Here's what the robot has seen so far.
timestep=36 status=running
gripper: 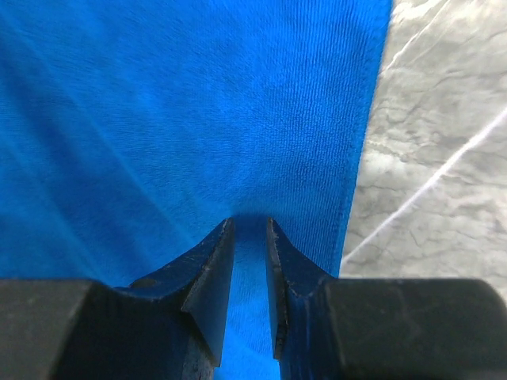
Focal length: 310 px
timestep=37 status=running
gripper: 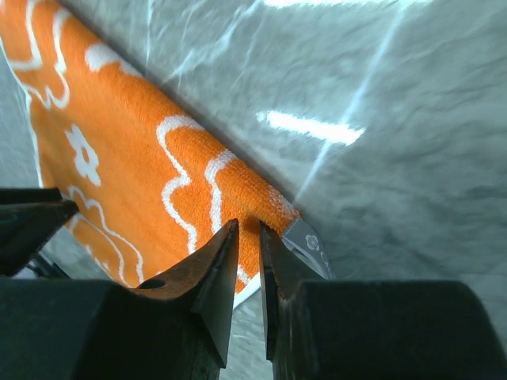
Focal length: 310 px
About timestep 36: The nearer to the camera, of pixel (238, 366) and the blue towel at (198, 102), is the blue towel at (198, 102).
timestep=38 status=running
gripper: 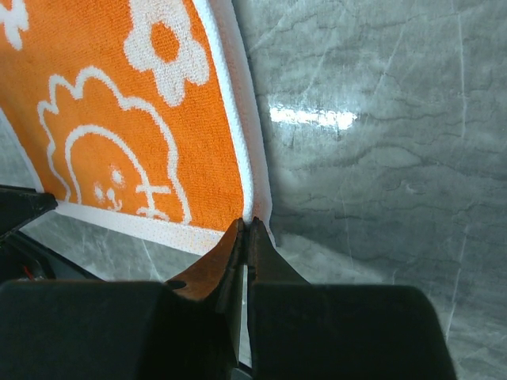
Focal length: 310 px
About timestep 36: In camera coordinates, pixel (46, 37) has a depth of 5.3 in.
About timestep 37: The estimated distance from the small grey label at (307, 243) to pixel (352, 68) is 2.7 in.
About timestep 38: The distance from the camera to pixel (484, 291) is 4.5 in.
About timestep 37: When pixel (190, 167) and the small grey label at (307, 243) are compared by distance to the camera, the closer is the small grey label at (307, 243).
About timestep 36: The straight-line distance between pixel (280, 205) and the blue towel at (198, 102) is 2.4 in.
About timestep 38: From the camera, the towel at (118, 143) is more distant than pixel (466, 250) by 3.0 in.
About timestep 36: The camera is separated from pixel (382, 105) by 4.9 in.
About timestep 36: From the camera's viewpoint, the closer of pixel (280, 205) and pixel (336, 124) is pixel (336, 124).
